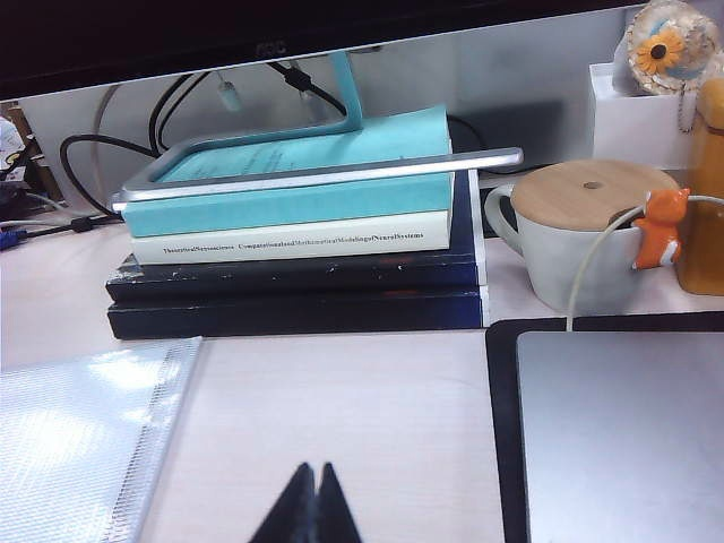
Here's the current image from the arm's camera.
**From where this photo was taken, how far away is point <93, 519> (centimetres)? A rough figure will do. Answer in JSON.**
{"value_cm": 27}

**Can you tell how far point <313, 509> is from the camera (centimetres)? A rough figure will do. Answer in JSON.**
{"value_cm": 8}

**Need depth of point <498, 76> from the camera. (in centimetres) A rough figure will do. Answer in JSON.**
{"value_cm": 54}

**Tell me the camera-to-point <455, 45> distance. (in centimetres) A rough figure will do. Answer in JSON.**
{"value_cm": 53}

